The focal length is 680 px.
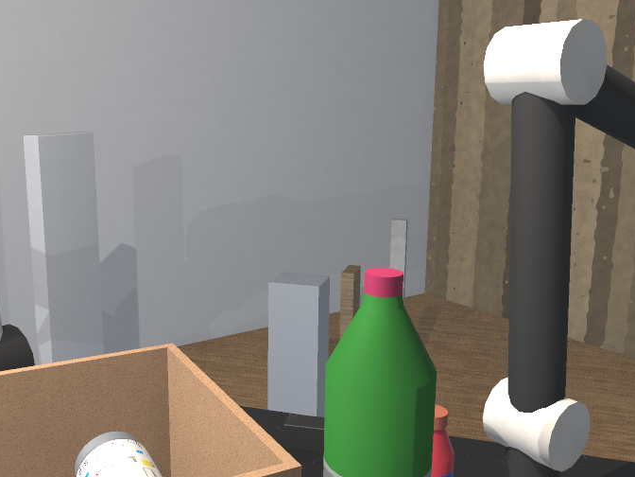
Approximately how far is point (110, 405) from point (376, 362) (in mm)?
362

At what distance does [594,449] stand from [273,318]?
130.5cm

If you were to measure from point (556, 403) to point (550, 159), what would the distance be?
0.236 m

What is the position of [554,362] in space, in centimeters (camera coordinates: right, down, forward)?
(22.3, 11.6, 65.3)

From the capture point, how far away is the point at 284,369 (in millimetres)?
2649

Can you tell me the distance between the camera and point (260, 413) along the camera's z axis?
0.978 metres

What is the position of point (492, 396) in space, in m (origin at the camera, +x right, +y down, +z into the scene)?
(0.178, 0.161, 0.702)

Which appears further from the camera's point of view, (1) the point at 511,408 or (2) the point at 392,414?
(1) the point at 511,408

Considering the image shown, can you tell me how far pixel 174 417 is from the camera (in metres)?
0.754

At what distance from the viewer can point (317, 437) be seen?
86.8cm

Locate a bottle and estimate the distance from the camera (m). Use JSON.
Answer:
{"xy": [380, 390], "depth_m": 0.503}

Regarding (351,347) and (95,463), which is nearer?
(351,347)

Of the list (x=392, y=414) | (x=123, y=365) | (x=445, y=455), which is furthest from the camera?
(x=123, y=365)

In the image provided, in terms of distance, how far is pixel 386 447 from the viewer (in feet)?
1.680

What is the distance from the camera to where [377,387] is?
504mm

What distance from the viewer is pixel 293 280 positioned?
263.2 centimetres

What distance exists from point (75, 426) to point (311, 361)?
193.3 cm

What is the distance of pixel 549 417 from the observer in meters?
0.654
